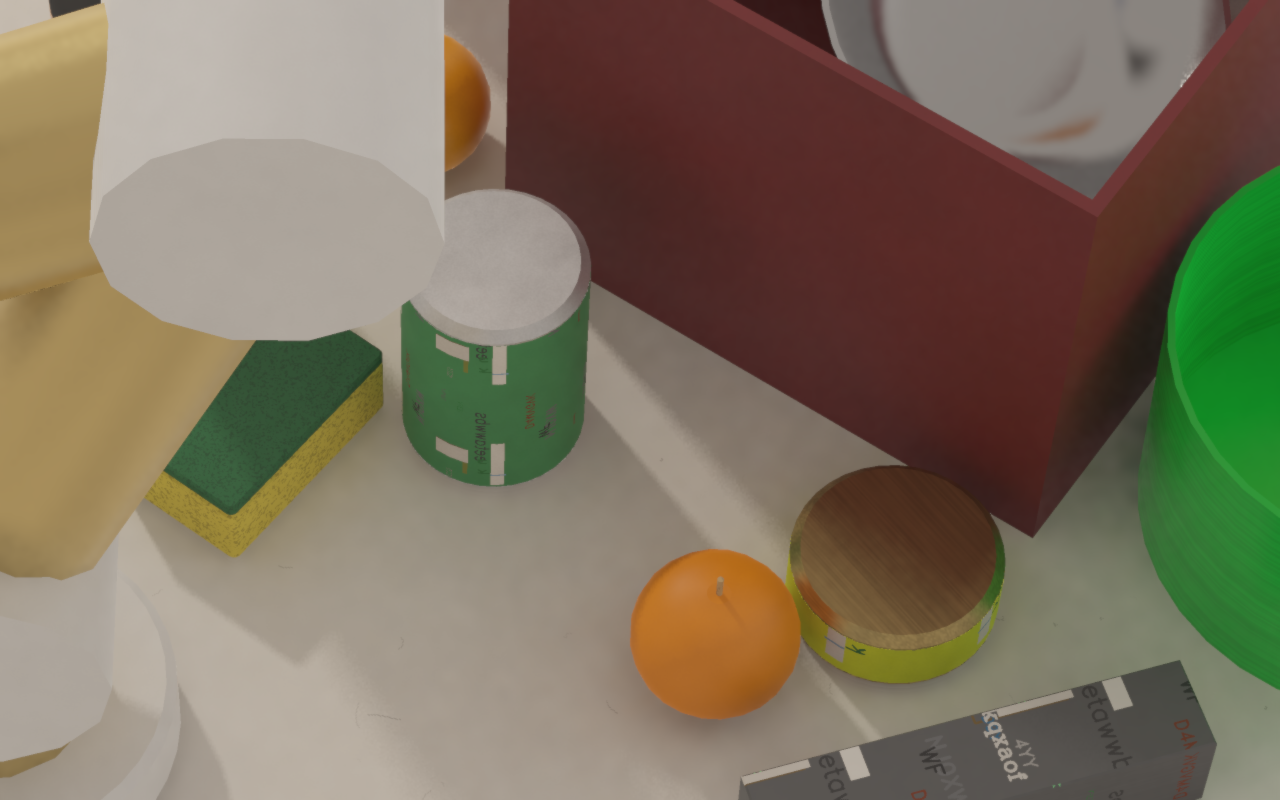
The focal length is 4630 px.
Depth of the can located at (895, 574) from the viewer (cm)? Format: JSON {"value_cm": 181}
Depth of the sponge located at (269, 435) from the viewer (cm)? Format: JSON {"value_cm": 183}
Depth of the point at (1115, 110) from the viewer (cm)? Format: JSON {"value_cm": 189}
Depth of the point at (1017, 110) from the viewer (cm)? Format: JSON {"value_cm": 188}
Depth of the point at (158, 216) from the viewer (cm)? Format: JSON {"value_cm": 142}
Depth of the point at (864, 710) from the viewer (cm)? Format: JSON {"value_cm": 181}
